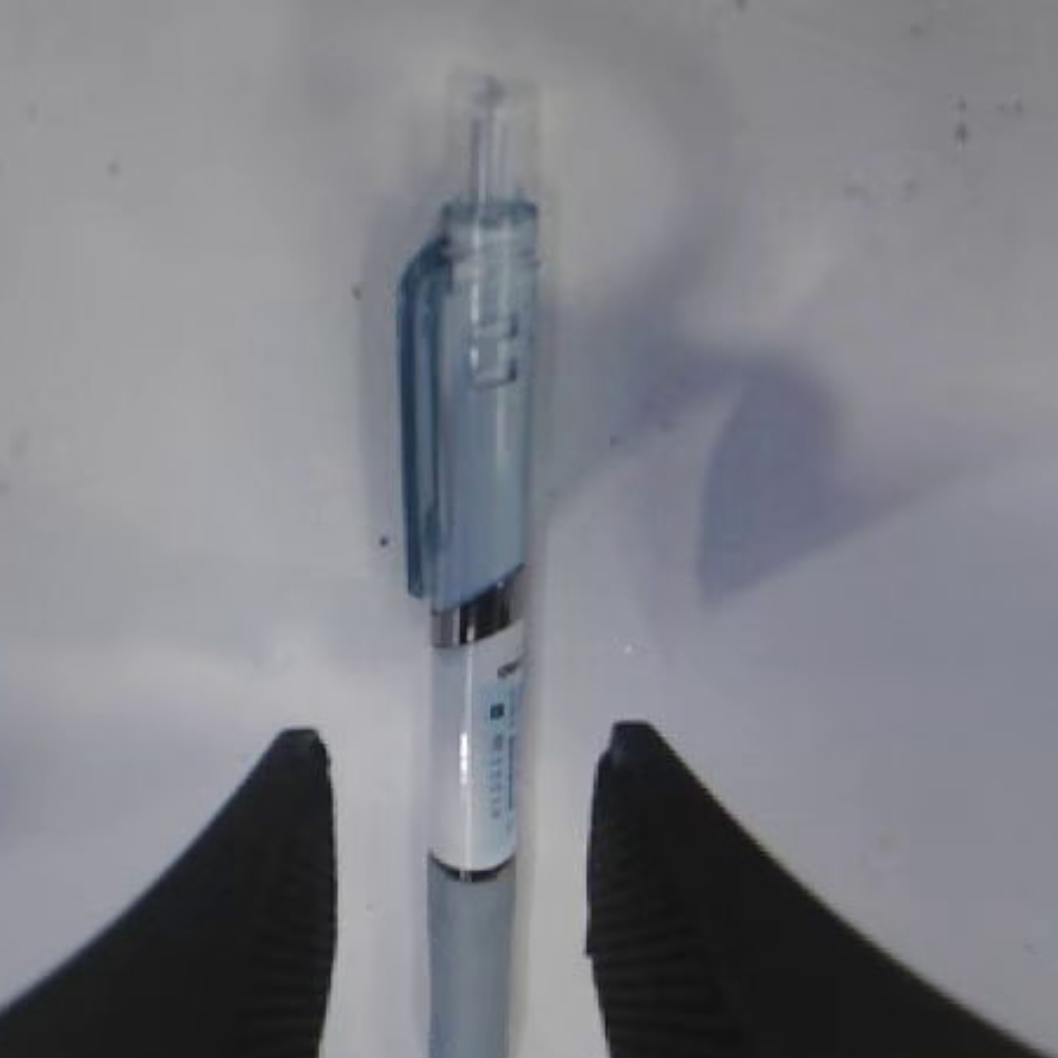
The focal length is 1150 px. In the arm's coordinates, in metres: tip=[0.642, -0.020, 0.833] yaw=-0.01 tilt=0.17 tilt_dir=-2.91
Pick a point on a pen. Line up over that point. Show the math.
Pen: at (482, 611)
Spot straight below the gripper: (479, 647)
Error right in the picture ≈ 0.000 m
Error up in the picture ≈ 0.005 m
Picture right, in the arm's axes = (cos(yaw), sin(yaw)) = (cos(-0.01), sin(-0.01)) = (1.000, -0.010)
Picture up, in the arm's axes = (-sin(yaw), cos(yaw)) = (0.010, 1.000)
Move = error right × picture right + error up × picture up = 0.000 × (1.000, -0.010) + 0.005 × (0.010, 1.000) = (0.000, 0.005) m
New position = tip + move = (0.642, -0.020) + (0.000, 0.005) = (0.642, -0.015) m
Distance to move = √(0.000² + 0.005²) = 0.005 m
Already lined up (within 0.02 m)? 0.005 < 0.02, so yes
